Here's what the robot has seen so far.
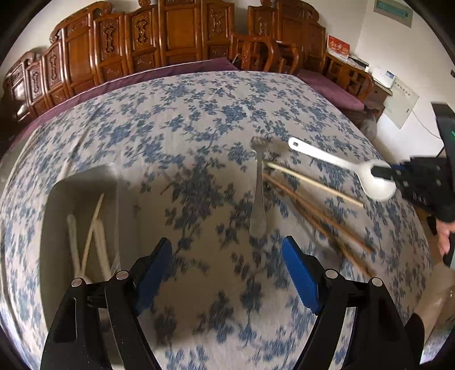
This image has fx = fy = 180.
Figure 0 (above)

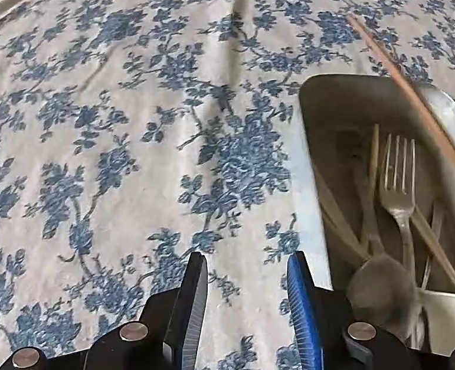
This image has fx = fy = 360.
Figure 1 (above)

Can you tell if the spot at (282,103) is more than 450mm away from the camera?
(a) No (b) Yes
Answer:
(a) No
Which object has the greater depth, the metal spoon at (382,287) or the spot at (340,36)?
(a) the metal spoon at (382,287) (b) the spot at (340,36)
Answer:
(b) the spot at (340,36)
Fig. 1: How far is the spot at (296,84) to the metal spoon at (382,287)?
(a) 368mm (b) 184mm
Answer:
(b) 184mm
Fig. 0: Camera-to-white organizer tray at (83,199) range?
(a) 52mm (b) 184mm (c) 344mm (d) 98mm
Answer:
(b) 184mm
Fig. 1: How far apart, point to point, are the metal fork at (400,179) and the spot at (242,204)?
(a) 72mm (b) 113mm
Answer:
(b) 113mm
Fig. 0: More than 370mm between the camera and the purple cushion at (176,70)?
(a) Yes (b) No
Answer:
(a) Yes
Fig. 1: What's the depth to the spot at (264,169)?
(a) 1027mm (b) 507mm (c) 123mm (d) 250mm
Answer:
(d) 250mm
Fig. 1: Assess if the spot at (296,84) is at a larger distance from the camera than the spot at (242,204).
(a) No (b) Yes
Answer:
(b) Yes
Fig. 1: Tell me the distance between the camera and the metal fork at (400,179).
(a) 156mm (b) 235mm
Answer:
(b) 235mm
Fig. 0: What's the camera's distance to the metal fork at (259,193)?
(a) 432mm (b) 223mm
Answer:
(b) 223mm
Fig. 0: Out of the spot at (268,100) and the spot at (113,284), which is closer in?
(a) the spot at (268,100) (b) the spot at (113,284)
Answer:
(b) the spot at (113,284)
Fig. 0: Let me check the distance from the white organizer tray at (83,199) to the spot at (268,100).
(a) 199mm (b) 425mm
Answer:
(b) 425mm
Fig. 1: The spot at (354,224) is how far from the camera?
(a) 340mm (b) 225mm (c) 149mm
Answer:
(b) 225mm
